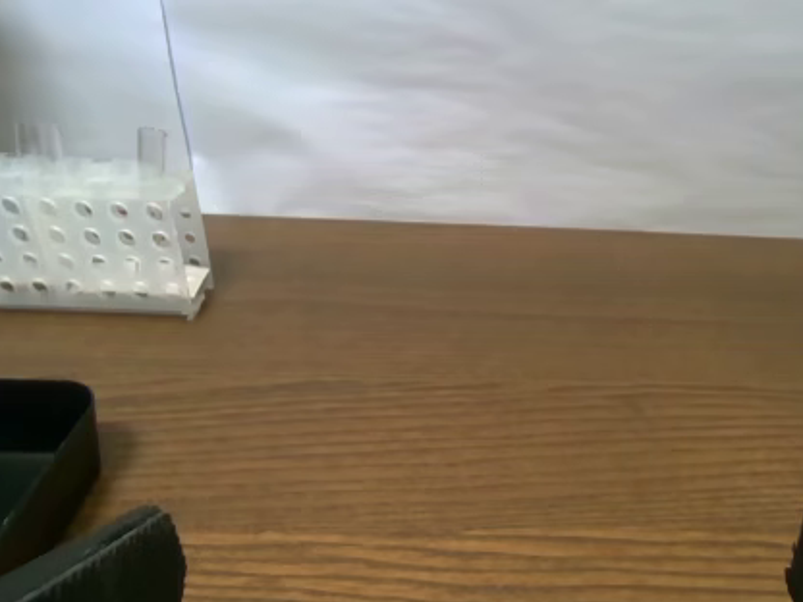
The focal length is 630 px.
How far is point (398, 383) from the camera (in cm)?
40.2
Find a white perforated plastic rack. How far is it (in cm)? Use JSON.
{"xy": [47, 230], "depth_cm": 40.5}
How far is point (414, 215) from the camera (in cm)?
61.5
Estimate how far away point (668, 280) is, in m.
0.555
